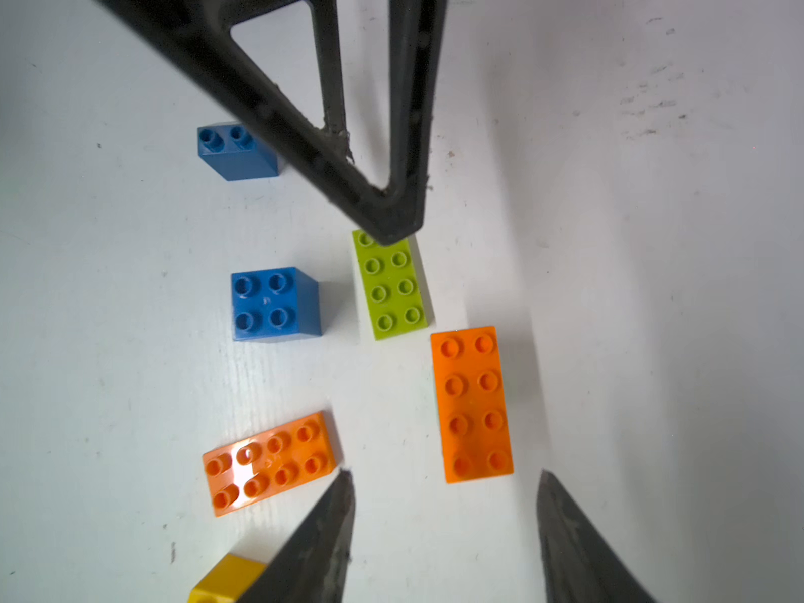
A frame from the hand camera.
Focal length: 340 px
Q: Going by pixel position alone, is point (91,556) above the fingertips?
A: no
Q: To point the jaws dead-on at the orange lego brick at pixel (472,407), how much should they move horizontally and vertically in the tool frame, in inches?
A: 0.6 to the right, then 1.0 down
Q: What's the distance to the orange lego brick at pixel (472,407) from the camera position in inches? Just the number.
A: 6.2
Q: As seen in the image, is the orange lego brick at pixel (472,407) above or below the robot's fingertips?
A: above
